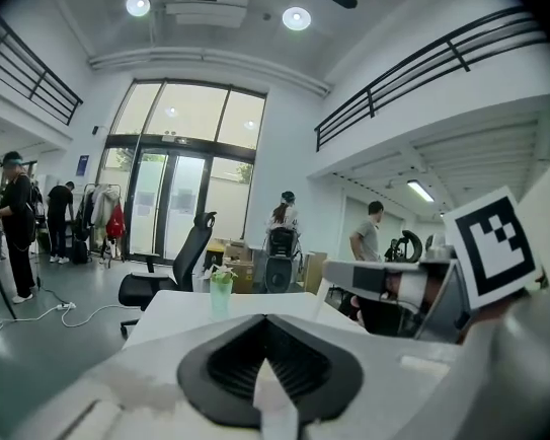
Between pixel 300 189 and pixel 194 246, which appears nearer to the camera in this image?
pixel 194 246

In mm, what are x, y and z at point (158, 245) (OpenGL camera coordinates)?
(-2435, -501, -2647)

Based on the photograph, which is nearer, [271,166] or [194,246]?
[194,246]

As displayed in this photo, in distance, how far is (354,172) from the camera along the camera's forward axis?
10.480ft

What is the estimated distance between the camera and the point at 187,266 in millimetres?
1085

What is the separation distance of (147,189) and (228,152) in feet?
6.276

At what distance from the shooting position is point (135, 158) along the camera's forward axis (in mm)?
2452

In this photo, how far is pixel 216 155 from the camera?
3.043 metres

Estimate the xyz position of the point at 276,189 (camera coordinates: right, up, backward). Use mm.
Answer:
(25, 634, -3128)

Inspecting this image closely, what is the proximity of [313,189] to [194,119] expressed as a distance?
10.161 ft

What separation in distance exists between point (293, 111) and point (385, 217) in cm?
400.1

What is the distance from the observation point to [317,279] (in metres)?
3.279

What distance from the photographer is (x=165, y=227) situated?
271.7 cm

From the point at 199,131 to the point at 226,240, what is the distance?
2.501 meters

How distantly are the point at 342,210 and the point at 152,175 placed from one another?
4408 mm

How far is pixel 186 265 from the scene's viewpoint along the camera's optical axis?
109.9cm

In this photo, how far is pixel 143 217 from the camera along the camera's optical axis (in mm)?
2568

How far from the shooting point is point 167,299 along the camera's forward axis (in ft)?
1.376

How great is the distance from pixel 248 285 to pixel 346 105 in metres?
3.638

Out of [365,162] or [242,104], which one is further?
[242,104]

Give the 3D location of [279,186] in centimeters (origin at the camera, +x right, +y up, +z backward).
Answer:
(8.8, 70.1, -314.7)
